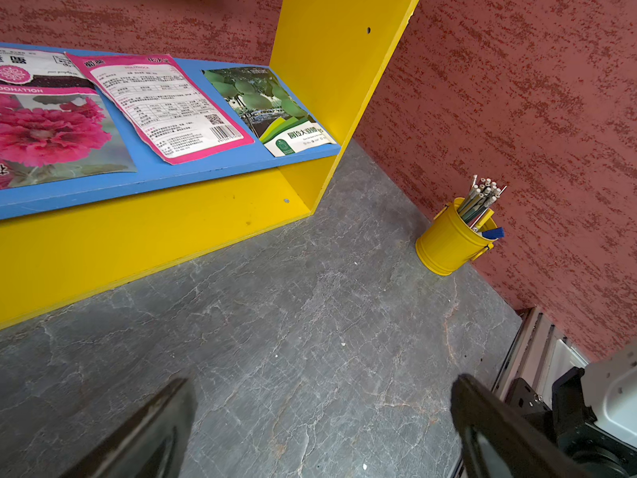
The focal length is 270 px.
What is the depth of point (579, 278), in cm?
52.3
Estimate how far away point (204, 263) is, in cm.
36.3
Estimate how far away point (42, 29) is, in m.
0.37
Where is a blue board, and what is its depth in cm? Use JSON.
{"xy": [34, 194], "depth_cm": 18.7}
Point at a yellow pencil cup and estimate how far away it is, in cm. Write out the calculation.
Position in the image: (448, 244)
Opposite edges: (421, 260), (468, 226)
Span in the image = √((468 - 421)² + (260 - 226)²) = 58 px
Actual span ≈ 11.0 cm
Distance from the camera = focal length · actual span / span in the image = 270 · 11.0 / 58 = 51.2 cm
